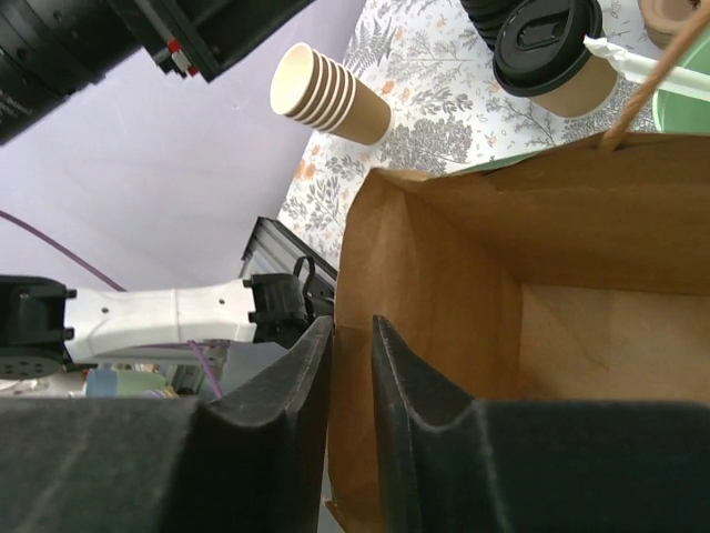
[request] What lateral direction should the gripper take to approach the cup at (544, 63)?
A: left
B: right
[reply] B
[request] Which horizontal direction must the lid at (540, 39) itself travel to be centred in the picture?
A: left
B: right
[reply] A
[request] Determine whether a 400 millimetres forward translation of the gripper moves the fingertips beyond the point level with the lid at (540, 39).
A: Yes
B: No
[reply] A
